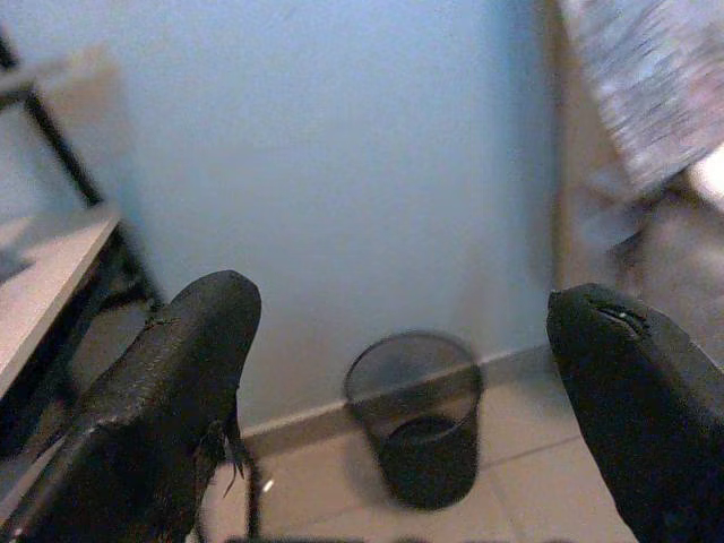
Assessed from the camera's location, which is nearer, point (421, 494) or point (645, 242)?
point (645, 242)

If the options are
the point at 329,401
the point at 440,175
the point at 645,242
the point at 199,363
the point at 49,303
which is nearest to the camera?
the point at 199,363

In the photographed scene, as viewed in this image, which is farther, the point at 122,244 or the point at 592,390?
the point at 122,244

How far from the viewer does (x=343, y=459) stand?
39.17 inches

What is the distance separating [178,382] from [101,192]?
79.4 centimetres

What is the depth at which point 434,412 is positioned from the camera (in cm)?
100.6

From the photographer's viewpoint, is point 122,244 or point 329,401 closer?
point 122,244

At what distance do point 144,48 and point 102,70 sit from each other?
69mm

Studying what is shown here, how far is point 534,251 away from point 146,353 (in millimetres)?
910

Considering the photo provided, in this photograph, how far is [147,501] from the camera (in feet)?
0.200

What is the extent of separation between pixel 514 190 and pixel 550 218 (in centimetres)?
8.7

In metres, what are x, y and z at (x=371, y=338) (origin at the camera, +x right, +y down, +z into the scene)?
(0.012, 0.133, 0.935)

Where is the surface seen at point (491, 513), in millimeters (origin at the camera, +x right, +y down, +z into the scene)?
(235, 448, 857)

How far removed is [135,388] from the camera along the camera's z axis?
0.061m

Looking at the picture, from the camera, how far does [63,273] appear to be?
580 millimetres

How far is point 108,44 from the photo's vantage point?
638 millimetres

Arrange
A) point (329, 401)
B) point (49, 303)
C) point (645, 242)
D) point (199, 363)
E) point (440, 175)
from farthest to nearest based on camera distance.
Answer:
point (329, 401) → point (440, 175) → point (645, 242) → point (49, 303) → point (199, 363)

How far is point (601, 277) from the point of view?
74.7cm

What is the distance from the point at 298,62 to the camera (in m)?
0.694

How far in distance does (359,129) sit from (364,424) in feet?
1.723

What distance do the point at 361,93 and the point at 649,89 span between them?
40.2 centimetres

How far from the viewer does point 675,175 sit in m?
0.593

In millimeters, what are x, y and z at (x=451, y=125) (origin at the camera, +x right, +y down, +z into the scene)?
(146, -251, 779)
